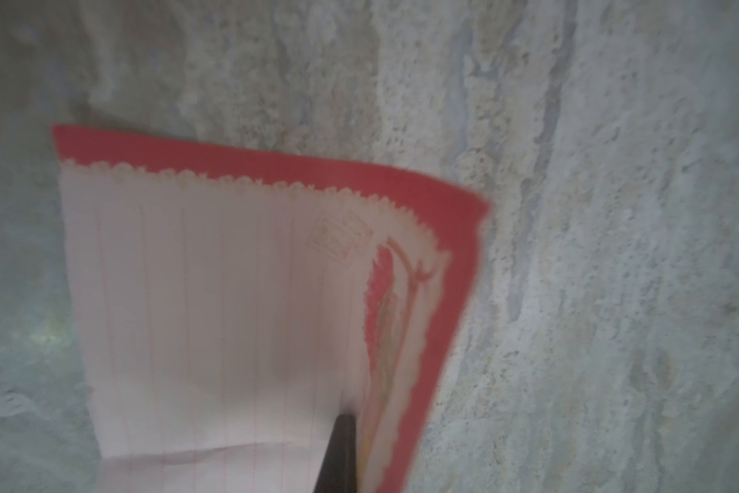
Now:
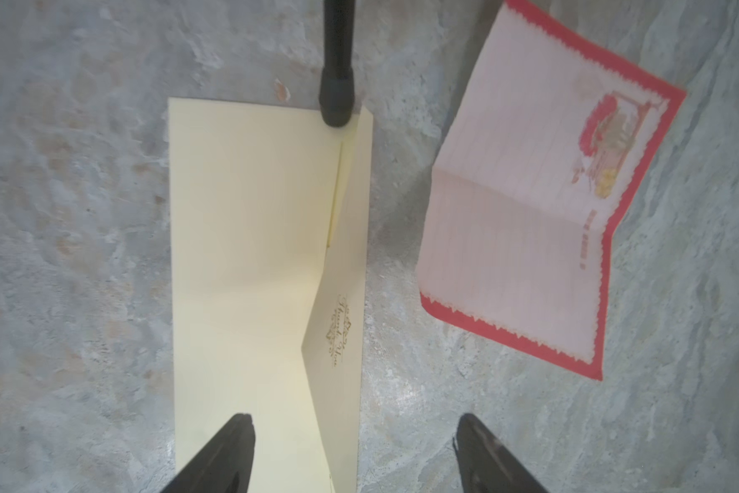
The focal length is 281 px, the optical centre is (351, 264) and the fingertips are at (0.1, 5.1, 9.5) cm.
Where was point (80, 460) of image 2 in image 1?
out of view
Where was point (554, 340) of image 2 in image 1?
out of view
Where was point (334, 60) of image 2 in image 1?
out of view
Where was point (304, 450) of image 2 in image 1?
out of view
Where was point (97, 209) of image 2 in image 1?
out of view
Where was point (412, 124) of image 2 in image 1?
out of view
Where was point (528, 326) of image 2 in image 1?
out of view
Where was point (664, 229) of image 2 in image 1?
[547, 324]
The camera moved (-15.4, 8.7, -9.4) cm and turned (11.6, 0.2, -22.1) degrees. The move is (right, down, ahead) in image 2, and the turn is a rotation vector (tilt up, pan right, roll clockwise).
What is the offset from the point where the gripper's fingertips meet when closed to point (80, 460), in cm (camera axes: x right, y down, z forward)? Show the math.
Match in image 1: out of view, so can't triangulate
Estimated depth ≈ 16.6 cm
Right of the camera ≈ -16.1 cm
Down from the camera ≈ 10.8 cm
From the fingertips = (right, down, depth) − fingertips = (-16.1, 10.8, 16.6) − (0.1, 5.1, 9.5) = (-16.2, 5.7, 7.1) cm
Between the fingers? no
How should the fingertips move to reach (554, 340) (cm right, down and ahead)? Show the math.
Match in image 1: out of view, so can't triangulate
Estimated depth ≈ 16.7 cm
Right of the camera ≈ 12.1 cm
Down from the camera ≈ 4.2 cm
From the fingertips = (right, down, depth) − fingertips = (12.1, 4.2, 16.7) − (0.1, 5.1, 9.5) = (12.0, -0.9, 7.2) cm
Between the fingers? no
